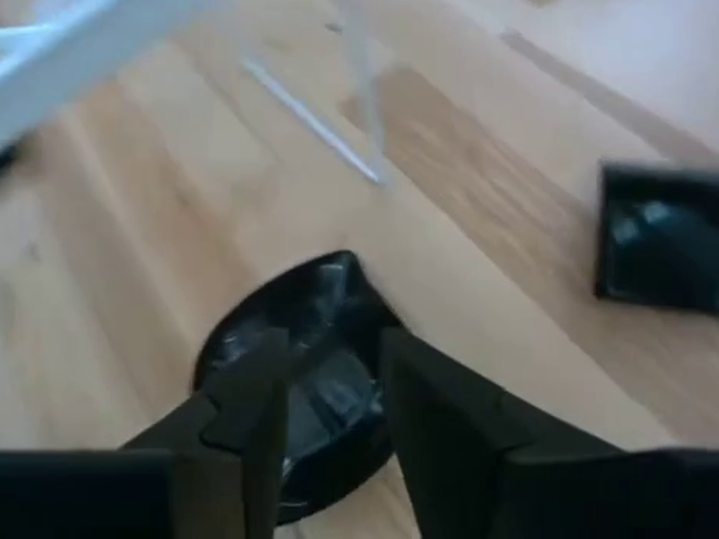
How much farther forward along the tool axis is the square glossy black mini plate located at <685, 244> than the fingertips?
Estimated 9.1 centimetres.

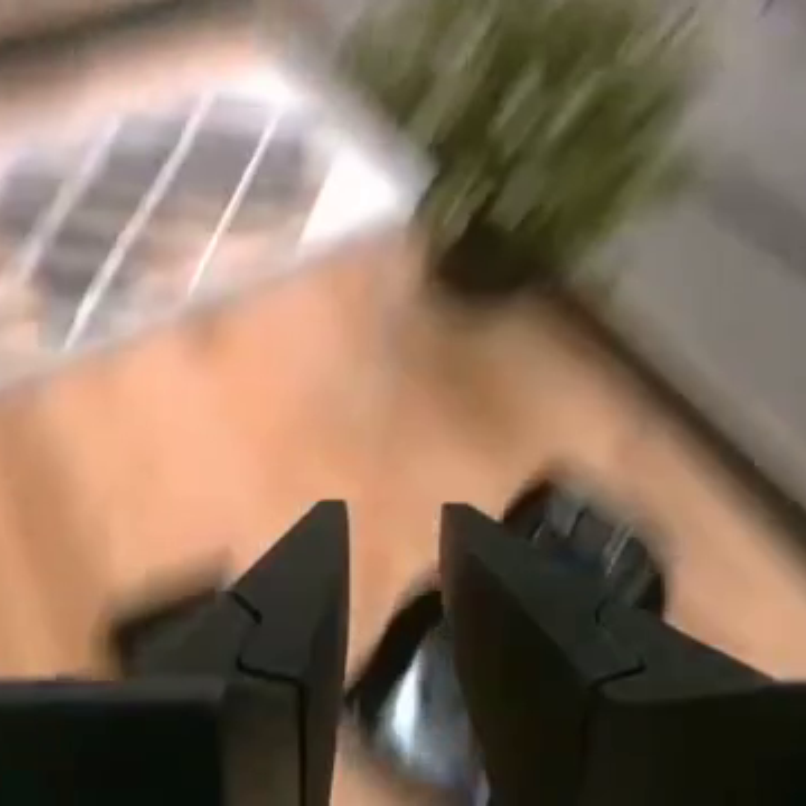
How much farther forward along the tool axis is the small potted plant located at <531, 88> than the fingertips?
Estimated 24.0 centimetres.

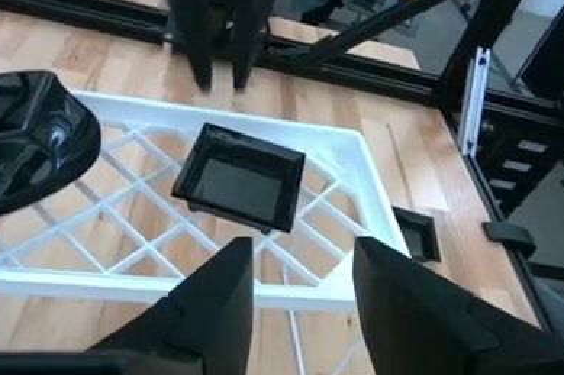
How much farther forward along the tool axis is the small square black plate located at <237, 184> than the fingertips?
Estimated 14.7 centimetres.

